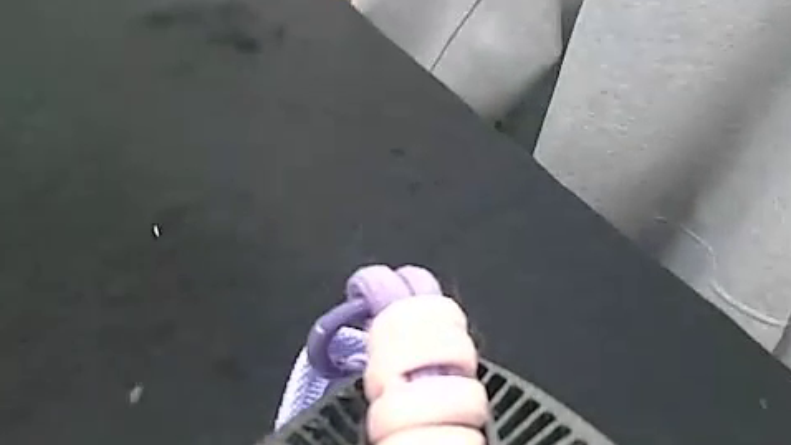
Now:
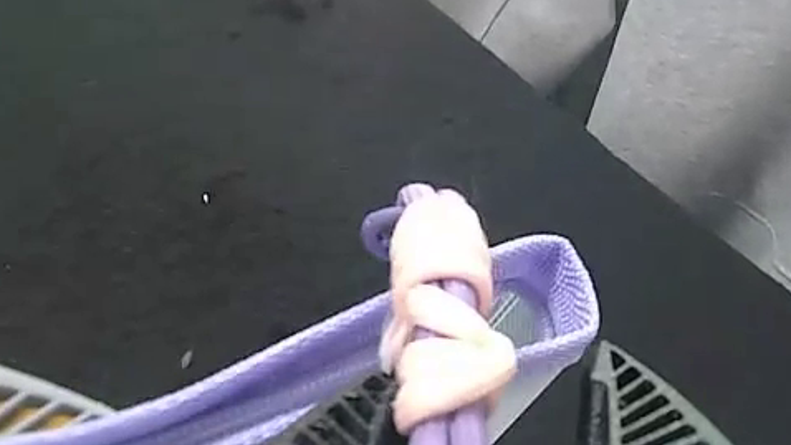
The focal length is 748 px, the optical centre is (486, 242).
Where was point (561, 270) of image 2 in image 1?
moved
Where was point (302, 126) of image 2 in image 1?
[252, 158]
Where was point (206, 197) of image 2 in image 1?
[156, 230]
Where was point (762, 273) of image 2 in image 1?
[693, 297]
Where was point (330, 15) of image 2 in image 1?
[281, 47]
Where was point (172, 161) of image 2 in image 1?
[123, 194]
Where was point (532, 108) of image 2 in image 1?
[477, 138]
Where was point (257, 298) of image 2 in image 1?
[205, 329]
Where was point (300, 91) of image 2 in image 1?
[250, 123]
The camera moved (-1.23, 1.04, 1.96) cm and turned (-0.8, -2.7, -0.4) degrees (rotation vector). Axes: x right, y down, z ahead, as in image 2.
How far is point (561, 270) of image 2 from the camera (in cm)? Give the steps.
Same point in image 1: it moved, so can't triangulate
Depth: about 16.4 cm
